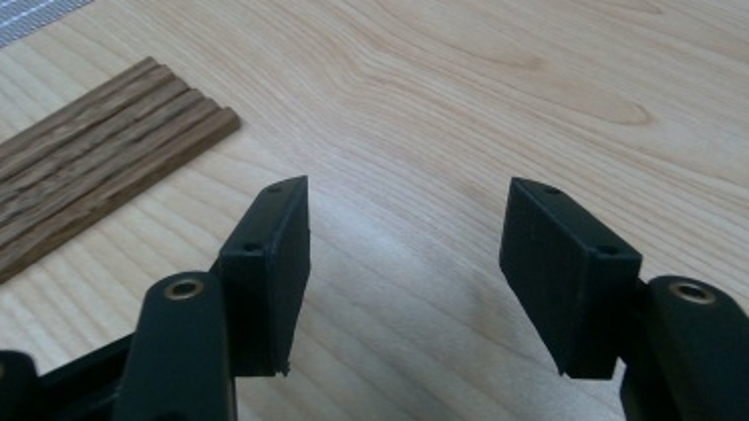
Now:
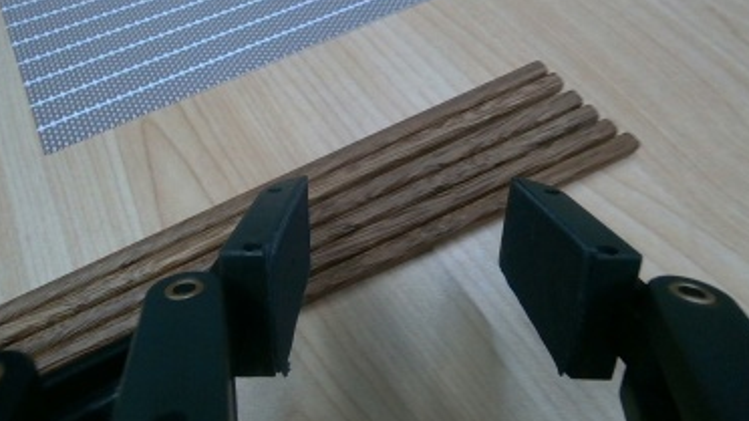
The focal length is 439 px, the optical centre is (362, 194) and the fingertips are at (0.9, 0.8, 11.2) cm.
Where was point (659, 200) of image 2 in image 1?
[262, 164]
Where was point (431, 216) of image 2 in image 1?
out of view
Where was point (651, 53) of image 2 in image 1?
[280, 23]
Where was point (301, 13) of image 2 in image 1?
out of view
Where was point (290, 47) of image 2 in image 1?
out of view
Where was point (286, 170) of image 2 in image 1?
out of view
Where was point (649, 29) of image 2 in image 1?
[283, 0]
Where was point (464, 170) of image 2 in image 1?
[44, 188]
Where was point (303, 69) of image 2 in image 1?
out of view
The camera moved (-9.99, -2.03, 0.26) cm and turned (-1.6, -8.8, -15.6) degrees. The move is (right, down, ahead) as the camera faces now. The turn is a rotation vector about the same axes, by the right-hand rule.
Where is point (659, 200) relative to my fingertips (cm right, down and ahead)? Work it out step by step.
Same point in image 1: (262, 164)
Lens distortion: small
With the camera's turn undone = (262, 164) rotated by (1.6, 8.8, 15.6) degrees = (343, 136)
Disparity in x = 343 − 659 = -316 px
Pixels from centre = 343 − 362 = -19 px
Depth = (focal length × move right − pixels from centre × move ahead) / disparity = (439 × (-9.99) − (-19) × 0.26) / (-316) = (-4385.61 − (-4.94)) / (-316) = -4380.67 / (-316) = 13.9 cm
Right of the camera = (x − centre x) × depth / focal length = (659 − 362) × 13.9 / 439 = 9.4 cm
Down from the camera = (y − centre y) × depth / focal length = (200 − 194) × 13.9 / 439 = 0.2 cm
Offset = (right, down, depth) − fingertips = (9.4, 0.2, 13.9) − (0.9, 0.8, 11.2) = (8.5, -0.6, 2.7) cm
Would closing now pinch that exact spot? no
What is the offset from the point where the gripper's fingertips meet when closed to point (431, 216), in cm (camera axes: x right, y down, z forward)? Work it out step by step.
Same point in image 1: out of view, so can't triangulate
Depth by eye ≈ 13.2 cm
Right of the camera = (x − centre x) × depth / focal length = (431 − 362) × 13.2 / 439 = 2.1 cm
Down from the camera = (y − centre y) × depth / focal length = (216 − 194) × 13.2 / 439 = 0.7 cm
Offset = (right, down, depth) − fingertips = (2.1, 0.7, 13.2) − (0.9, 0.8, 11.2) = (1.2, -0.1, 2.0) cm
Would closing now pinch that exact spot? no
